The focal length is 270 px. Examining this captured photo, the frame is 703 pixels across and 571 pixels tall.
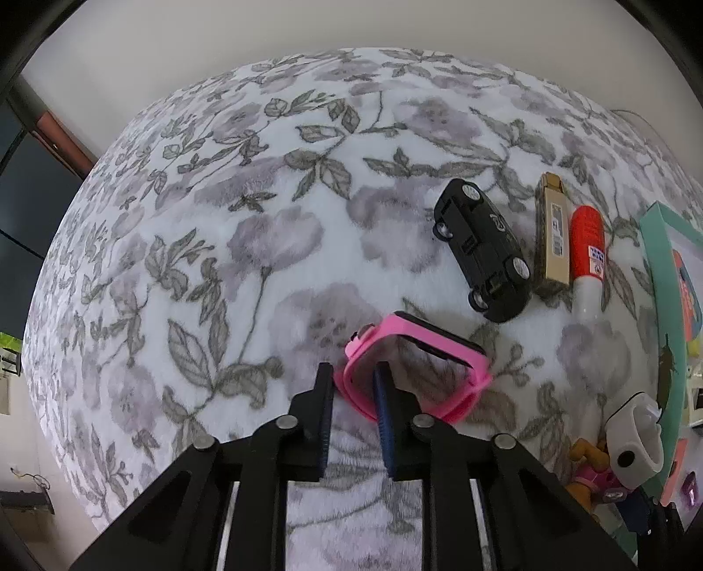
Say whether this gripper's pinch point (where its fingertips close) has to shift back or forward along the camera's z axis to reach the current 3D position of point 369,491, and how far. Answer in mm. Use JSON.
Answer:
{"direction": "back", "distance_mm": 23}

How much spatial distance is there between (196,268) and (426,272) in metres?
0.148

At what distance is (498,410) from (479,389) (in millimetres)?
21

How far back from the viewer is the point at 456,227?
12.5 cm

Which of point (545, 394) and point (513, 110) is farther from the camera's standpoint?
point (513, 110)

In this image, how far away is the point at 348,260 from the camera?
0.480 feet

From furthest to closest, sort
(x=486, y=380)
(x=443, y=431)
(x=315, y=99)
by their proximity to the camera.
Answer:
(x=315, y=99) → (x=486, y=380) → (x=443, y=431)

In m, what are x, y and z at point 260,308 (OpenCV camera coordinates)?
(-0.051, 0.004, 0.146)

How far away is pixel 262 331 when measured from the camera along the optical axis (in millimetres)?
142

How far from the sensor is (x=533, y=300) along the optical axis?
0.121 metres

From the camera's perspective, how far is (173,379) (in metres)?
0.142

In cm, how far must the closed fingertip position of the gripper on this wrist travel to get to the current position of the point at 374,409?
2.3

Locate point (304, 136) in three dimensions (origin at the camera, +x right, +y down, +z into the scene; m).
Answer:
(-0.037, -0.136, 0.190)

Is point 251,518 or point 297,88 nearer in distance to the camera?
point 251,518

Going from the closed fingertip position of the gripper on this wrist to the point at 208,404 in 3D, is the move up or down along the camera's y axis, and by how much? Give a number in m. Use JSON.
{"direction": "down", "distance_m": 0.025}

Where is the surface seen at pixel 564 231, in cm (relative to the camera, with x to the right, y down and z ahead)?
(11.7, -3.9, 11.0)

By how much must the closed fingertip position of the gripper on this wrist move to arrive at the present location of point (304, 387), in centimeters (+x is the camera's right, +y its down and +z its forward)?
(-2.3, 0.8, -0.2)

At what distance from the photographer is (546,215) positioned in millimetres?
115

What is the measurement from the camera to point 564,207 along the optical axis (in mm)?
113

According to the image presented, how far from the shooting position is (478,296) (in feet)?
0.398

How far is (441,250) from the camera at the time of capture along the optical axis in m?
0.139

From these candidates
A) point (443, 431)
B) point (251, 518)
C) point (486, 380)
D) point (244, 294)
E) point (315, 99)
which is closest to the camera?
point (251, 518)

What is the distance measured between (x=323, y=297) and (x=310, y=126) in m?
0.155

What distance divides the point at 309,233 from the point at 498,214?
107 mm

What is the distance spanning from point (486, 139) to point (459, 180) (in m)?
0.092

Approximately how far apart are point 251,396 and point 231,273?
76mm

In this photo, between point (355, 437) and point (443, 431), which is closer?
point (443, 431)
